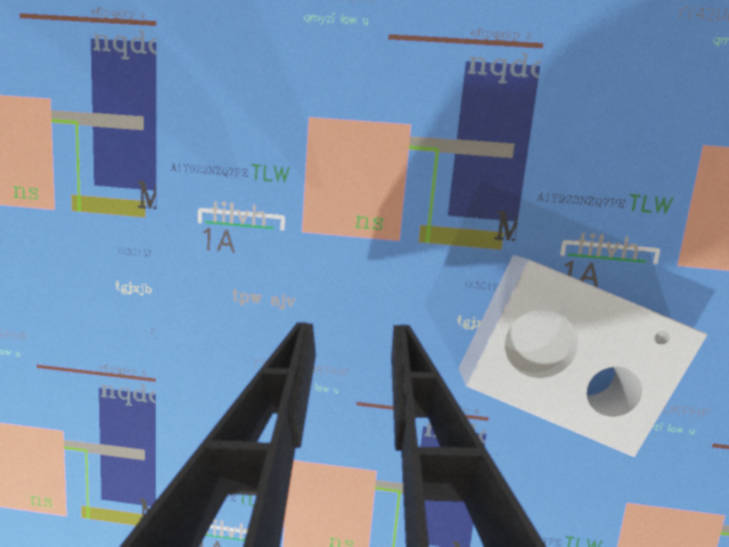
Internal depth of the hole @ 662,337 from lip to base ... 0.3 cm
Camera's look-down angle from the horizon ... 81 degrees
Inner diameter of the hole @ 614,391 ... 2.2 cm
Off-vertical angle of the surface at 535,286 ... 90 degrees
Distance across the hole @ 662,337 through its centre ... 0.6 cm
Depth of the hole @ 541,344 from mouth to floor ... 0.6 cm
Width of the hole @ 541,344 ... 2.9 cm
